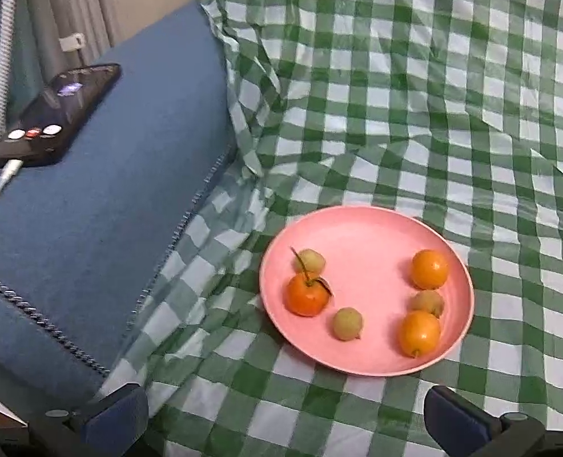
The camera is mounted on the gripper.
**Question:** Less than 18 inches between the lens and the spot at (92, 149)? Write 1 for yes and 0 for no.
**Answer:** 1

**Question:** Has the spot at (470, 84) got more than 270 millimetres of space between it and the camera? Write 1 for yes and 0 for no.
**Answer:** 1

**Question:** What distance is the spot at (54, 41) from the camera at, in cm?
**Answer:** 69.6 centimetres

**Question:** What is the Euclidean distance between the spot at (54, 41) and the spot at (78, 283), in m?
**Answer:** 0.672 metres

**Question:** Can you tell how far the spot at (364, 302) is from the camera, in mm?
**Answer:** 383 millimetres

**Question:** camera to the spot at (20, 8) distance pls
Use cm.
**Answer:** 62.2 centimetres

